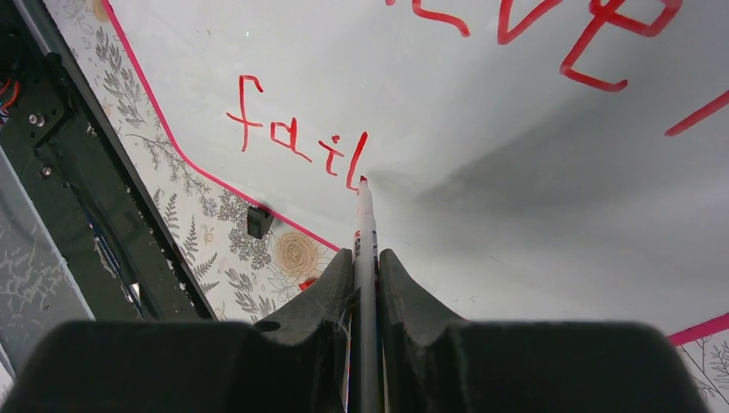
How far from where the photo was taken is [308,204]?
0.261 metres

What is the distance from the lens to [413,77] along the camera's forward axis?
0.143m

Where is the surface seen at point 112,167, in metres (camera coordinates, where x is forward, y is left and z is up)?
(0.379, 0.263, 0.045)

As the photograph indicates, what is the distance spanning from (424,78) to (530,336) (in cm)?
12.5

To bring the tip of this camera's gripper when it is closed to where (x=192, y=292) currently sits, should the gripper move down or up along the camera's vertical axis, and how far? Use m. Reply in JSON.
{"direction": "down", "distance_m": 0.063}

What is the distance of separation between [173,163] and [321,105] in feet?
0.799

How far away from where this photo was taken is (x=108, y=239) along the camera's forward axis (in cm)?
38.7

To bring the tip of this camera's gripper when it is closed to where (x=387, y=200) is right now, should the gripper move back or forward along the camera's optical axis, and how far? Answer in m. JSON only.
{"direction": "forward", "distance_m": 0.060}

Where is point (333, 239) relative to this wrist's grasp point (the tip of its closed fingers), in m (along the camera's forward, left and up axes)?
(0.130, 0.025, -0.003)

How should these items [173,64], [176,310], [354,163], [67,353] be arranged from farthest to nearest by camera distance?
[176,310]
[173,64]
[354,163]
[67,353]

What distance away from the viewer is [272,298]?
33.9 centimetres

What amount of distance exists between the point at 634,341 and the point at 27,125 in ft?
1.802

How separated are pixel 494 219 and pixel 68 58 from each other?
464mm

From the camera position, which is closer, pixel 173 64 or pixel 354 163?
pixel 354 163

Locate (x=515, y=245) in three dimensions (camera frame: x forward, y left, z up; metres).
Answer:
(0.180, -0.071, -0.017)

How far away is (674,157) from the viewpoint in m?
0.114

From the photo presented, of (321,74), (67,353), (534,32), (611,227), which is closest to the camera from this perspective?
(67,353)

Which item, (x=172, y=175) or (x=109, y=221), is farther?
(x=109, y=221)

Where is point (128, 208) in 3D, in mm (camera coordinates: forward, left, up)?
(377, 245, 2)

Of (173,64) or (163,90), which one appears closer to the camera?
(173,64)

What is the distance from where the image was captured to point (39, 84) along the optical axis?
0.392 m

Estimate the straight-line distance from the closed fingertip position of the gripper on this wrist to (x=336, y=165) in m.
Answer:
0.078

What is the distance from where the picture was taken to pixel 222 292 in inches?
13.94

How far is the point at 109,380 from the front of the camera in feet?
0.100

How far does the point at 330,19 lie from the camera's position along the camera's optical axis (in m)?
0.144

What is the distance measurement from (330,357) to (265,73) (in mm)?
159

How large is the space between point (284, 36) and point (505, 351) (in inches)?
6.50
